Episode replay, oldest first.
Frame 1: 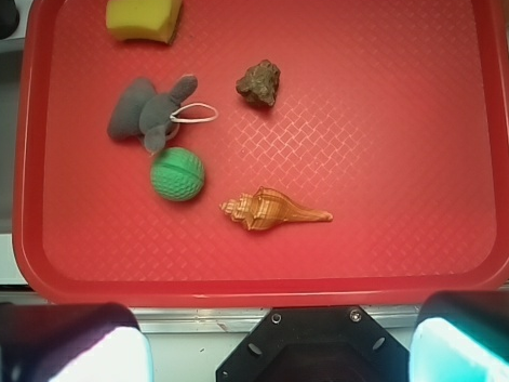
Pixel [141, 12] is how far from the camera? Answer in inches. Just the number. 11.1
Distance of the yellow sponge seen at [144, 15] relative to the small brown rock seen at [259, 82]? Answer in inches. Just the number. 4.3
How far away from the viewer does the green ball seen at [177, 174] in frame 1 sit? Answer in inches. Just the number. 10.2
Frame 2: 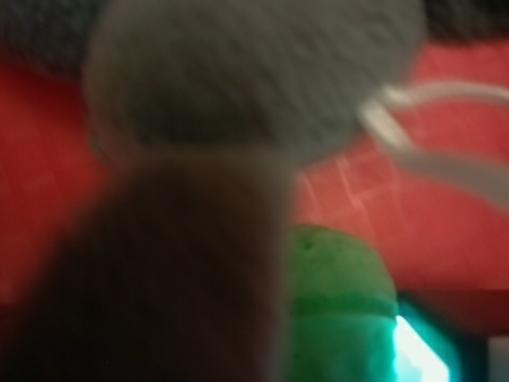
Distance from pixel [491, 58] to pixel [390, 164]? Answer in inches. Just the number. 1.2
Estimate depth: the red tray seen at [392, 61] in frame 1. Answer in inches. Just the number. 11.6
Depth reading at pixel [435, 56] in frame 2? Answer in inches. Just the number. 2.7
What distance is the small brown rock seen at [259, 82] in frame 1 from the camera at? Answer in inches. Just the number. 10.5
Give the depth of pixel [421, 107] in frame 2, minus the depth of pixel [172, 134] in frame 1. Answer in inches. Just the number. -8.3
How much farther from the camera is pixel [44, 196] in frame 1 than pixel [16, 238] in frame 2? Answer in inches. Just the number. 9.2
